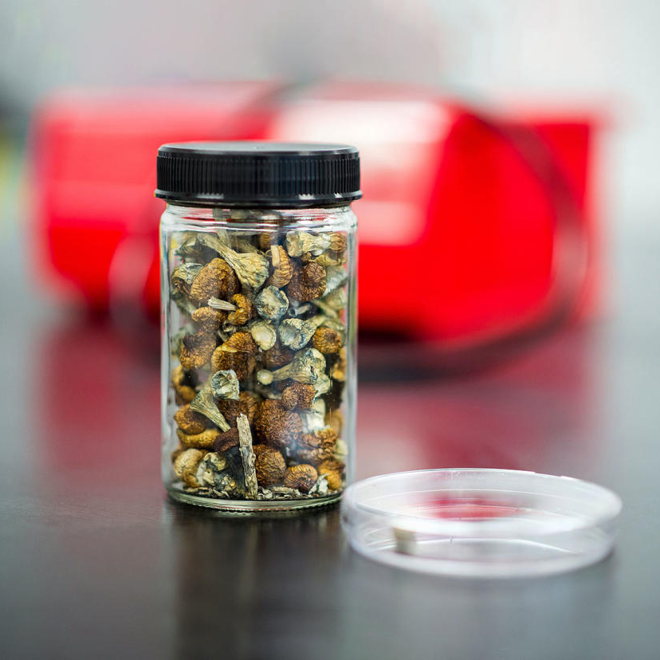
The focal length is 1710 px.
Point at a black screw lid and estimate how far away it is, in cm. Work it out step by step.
Location: (257, 173)
Edges: (159, 173), (359, 175)
Span in the image = √((359 - 159)² + (175 - 173)²) = 200 px
Actual span ≈ 6.6 cm
Distance from the camera = focal length · actual span / span in the image = 1710 · 6.6 / 200 = 56.4 cm
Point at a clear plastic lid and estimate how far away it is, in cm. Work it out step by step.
Location: (481, 523)
Edges: (343, 519), (613, 524)
Span in the image = √((613 - 343)² + (524 - 519)²) = 270 px
Actual span ≈ 8.7 cm
Distance from the camera = focal length · actual span / span in the image = 1710 · 8.7 / 270 = 55.1 cm
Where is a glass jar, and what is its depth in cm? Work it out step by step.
Location: (257, 323)
Edges: (257, 509), (260, 144)
Span in the image = √((260 - 257)² + (509 - 144)²) = 365 px
Actual span ≈ 12.3 cm
Distance from the camera = focal length · actual span / span in the image = 1710 · 12.3 / 365 = 57.6 cm
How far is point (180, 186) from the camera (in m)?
0.575
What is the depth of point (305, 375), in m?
0.578
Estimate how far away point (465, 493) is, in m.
0.601
